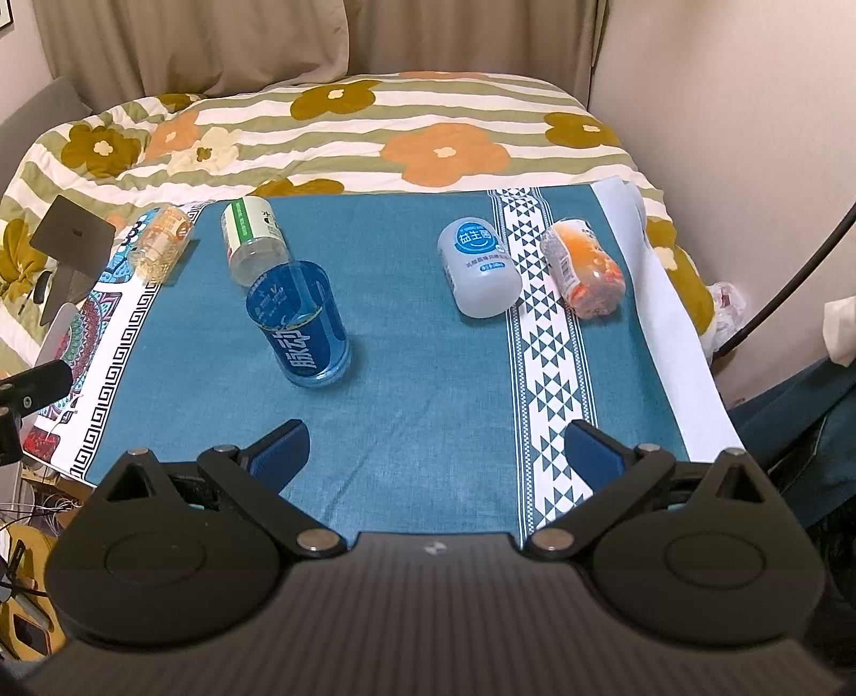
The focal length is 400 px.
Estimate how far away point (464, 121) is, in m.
0.931
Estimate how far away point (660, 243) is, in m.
0.573
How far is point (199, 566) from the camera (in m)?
0.044
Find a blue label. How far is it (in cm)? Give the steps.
Location: (476, 237)
Opposite edges: (456, 237), (495, 237)
Span in pixels = 495 − 456 = 39 px
True span ≈ 3.4 cm
Depth = focal length × true span / span in pixels = 400 × 3.4 / 39 = 34.9 cm
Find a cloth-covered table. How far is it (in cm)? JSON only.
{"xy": [658, 300], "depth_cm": 31.2}
